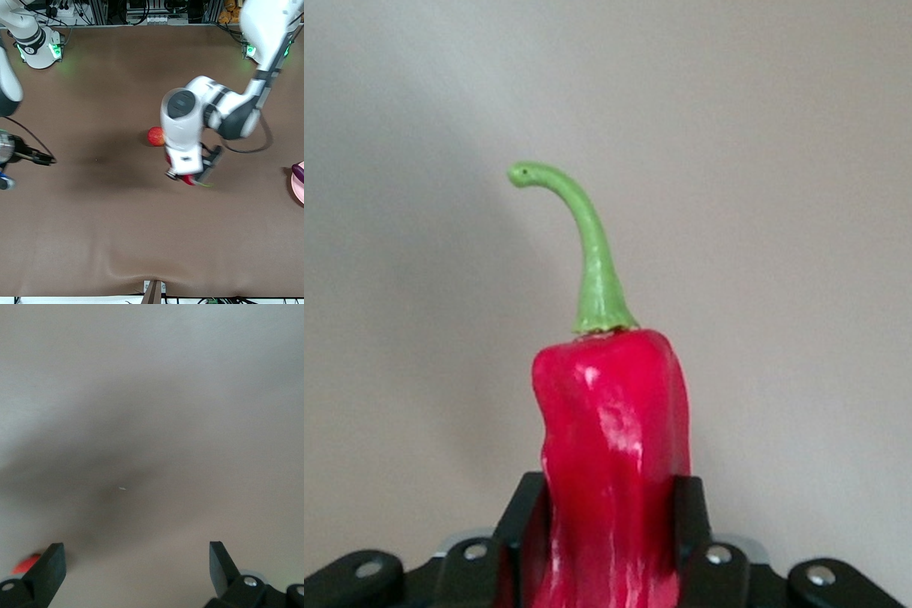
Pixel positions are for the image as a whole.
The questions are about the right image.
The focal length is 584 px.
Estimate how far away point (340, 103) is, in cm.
34.0
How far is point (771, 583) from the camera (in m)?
0.116
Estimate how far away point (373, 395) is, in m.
0.339
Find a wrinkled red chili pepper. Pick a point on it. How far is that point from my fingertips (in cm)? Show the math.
Where the fingertips would meet: pixel (611, 531), depth ~ 16.4 cm
Wrinkled red chili pepper: pixel (610, 440), depth ~ 13.3 cm
Ahead = object depth - fingertip depth = 13.3 - 16.4 = -3.1 cm
Right of the fingertips ~ 0.2 cm
Down from the fingertips ~ -3.3 cm
Distance = sqrt(ahead**2 + right**2 + down**2) = sqrt((-3.1)**2 + 0.2**2 + (-3.3)**2) = 4.5 cm
